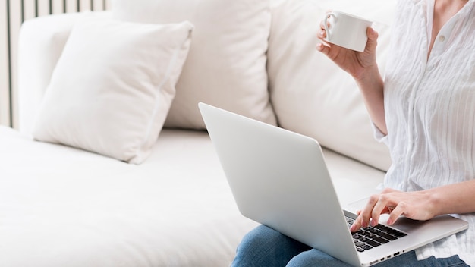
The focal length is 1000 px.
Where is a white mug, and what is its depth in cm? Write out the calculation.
Location: (346, 30)
Endpoints: (323, 20), (367, 39)
Apparent size = √((367 − 323)² + (39 − 20)²) = 48 px
Physical size ≈ 10.2 cm
Depth = focal length × physical size / apparent size = 1000 × 10.2 / 48 = 212.5 cm
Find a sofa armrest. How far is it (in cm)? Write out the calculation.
Location: (41, 58)
Endpoints: (20, 130), (59, 14)
Apparent size = √((59 − 20)² + (130 − 14)²) = 122 px
Physical size ≈ 39.9 cm
Depth = focal length × physical size / apparent size = 1000 × 39.9 / 122 = 327.0 cm
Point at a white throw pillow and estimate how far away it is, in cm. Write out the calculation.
Location: (113, 87)
Endpoints: (58, 142), (183, 22)
Apparent size = √((183 − 58)² + (142 − 22)²) = 173 px
Physical size ≈ 50.0 cm
Depth = focal length × physical size / apparent size = 1000 × 50.0 / 173 = 289.0 cm
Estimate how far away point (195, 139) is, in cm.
304.5
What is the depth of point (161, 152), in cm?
291.5
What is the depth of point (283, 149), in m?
1.913
